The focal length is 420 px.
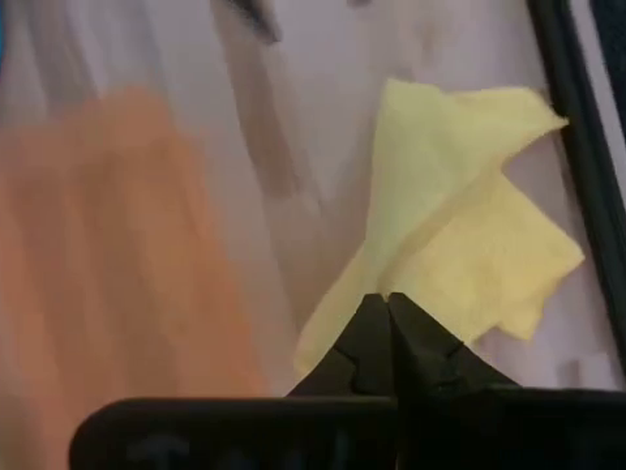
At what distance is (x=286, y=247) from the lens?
1.012 feet

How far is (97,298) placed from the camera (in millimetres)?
312

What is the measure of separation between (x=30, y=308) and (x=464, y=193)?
12.59 inches

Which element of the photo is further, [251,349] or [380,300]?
[251,349]

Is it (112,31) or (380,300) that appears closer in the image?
(380,300)

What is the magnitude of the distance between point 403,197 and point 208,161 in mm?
142

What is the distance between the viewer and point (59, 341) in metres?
0.312

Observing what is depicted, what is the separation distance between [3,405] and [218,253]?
189 mm

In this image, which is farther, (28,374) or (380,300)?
(28,374)

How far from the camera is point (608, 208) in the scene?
29.0cm

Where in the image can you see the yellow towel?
(377, 286)

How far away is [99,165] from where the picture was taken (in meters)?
0.311

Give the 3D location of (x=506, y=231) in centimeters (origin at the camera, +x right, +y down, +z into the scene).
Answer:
(13.9, -0.2, 29.4)

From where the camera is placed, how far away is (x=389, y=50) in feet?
1.002

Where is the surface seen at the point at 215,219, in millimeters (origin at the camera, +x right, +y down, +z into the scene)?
(-69, -11, 309)

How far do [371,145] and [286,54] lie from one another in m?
0.090

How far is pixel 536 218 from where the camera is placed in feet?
0.971

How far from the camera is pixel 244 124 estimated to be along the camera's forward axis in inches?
12.15
